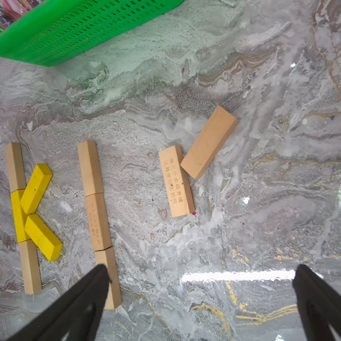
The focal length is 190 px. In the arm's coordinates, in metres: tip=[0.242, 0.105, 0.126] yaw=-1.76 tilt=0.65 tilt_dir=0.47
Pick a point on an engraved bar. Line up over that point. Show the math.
Engraved bar: pixel (176, 181)
Where the gripper would land: (246, 223)
Gap right in the picture ~ -0.076 m
Gap up in the picture ~ 0.040 m
Picture right, in the arm's axes = (cos(yaw), sin(yaw)) = (cos(-1.76), sin(-1.76)) = (-0.188, -0.982)
Picture up, in the arm's axes = (-sin(yaw), cos(yaw)) = (0.982, -0.188)
Move = gap right * picture right + gap up * picture up = -0.076 * (-0.188, -0.982) + 0.040 * (0.982, -0.188) = (0.054, 0.067) m
New position = tip + move = (0.242, 0.105) + (0.054, 0.067) = (0.296, 0.172) m
Distance to move = sqrt(0.054**2 + 0.067**2) = 0.086 m
Lined up already (within 0.02 m)? 0.086 >= 0.02, so no
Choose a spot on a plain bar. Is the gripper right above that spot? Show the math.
Plain bar: pixel (209, 142)
Where the gripper would land: (246, 223)
Gap right in the picture ~ -0.036 m
Gap up in the picture ~ 0.080 m
Picture right, in the arm's axes = (cos(yaw), sin(yaw)) = (cos(-1.76), sin(-1.76)) = (-0.188, -0.982)
Picture up, in the arm's axes = (-sin(yaw), cos(yaw)) = (0.982, -0.188)
Move = gap right * picture right + gap up * picture up = -0.036 * (-0.188, -0.982) + 0.080 * (0.982, -0.188) = (0.085, 0.020) m
New position = tip + move = (0.242, 0.105) + (0.085, 0.020) = (0.327, 0.125) m
Distance to move = sqrt(0.085**2 + 0.020**2) = 0.087 m
Lined up (within 0.02 m)? 0.087 >= 0.02, so no
